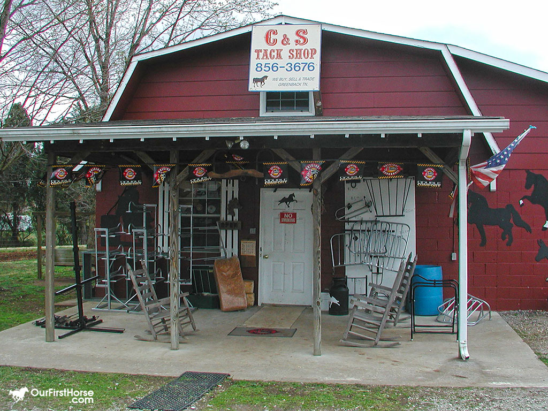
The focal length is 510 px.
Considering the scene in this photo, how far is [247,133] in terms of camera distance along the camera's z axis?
6.20 m

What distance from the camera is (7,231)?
26.8 meters

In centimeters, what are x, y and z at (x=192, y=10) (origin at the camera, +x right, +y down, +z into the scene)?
(-282, -676, 1777)

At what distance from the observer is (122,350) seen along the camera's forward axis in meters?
6.70

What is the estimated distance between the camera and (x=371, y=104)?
30.8 ft

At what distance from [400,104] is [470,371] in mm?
5154

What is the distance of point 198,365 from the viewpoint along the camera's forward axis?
19.7ft

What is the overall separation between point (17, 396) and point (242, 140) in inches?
146

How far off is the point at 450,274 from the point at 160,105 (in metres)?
6.30

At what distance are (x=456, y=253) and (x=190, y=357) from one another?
524 centimetres

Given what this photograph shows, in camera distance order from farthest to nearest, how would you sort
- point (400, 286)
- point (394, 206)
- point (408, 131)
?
point (394, 206) → point (400, 286) → point (408, 131)

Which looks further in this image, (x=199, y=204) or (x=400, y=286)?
(x=199, y=204)

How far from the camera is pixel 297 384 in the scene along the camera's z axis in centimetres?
529

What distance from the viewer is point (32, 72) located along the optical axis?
38.2 feet

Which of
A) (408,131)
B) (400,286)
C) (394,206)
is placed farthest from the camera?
(394,206)

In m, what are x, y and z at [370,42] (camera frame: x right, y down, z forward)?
(1.77, -3.00, 9.36)

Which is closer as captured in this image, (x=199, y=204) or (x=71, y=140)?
(x=71, y=140)

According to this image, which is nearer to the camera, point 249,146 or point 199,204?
point 249,146

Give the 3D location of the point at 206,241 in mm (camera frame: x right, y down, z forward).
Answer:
(-1291, 689, 9742)

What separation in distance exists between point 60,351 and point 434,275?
5.80 m

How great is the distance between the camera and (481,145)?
8.95 metres

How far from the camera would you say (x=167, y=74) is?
9.98 meters

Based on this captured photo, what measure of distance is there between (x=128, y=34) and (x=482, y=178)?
46.3ft
